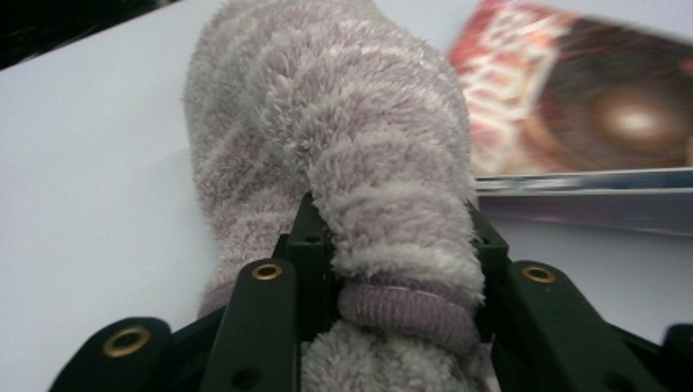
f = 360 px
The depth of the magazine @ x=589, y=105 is 18.0 centimeters.
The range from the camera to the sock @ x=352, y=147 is 7.9 centimeters.
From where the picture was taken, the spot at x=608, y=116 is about 17.5 centimeters away.
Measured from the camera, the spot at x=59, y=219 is 17.6 centimeters away.
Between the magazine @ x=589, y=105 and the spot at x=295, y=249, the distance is 18.0 centimeters.
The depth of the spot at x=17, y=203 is 18.3 centimeters.
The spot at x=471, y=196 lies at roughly 9.1 centimeters from the camera.
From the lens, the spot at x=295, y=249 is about 7.4 centimeters away.
